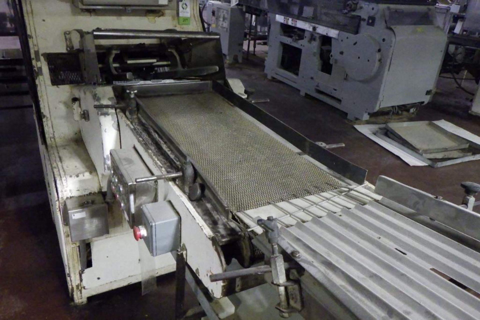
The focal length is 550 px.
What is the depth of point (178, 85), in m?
2.860
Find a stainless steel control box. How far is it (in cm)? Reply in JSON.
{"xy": [128, 185], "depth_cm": 199.7}
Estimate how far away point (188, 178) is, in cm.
199.0
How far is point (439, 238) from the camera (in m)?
1.754
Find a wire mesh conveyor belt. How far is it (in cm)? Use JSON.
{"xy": [236, 151], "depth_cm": 231.2}
